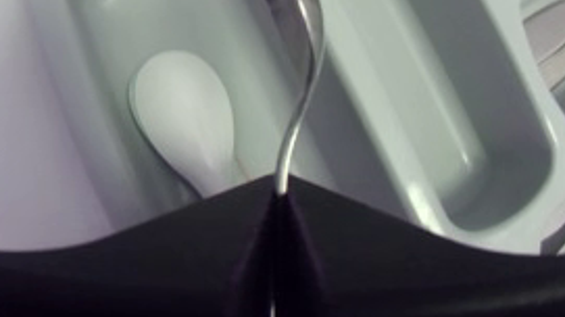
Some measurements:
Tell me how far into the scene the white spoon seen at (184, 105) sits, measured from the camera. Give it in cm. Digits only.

13.8

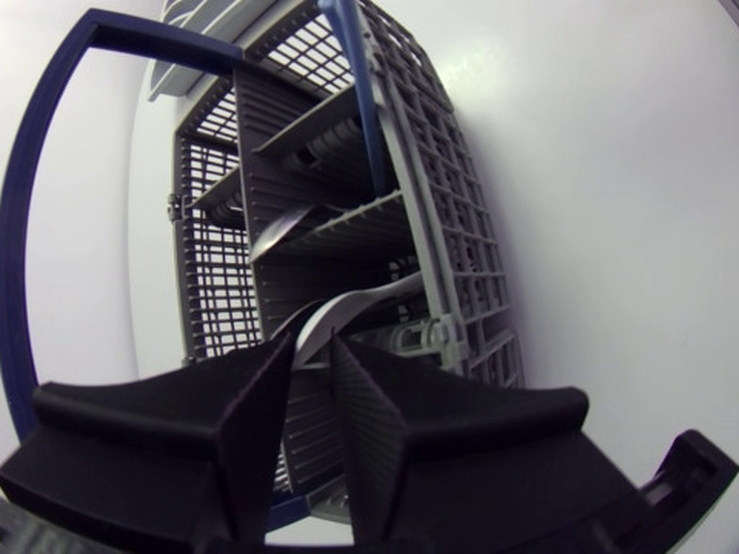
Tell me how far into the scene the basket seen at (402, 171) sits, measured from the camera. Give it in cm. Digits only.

10.0

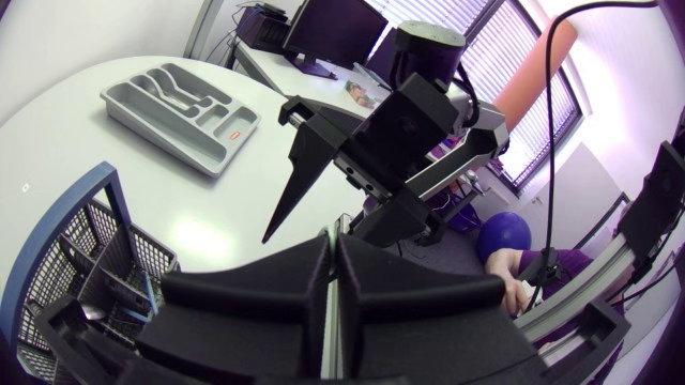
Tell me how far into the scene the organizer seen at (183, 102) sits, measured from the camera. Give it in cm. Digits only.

54.1

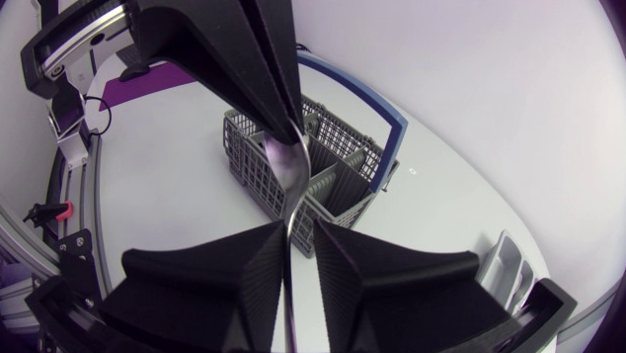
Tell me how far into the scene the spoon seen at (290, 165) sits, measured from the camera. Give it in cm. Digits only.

10.4

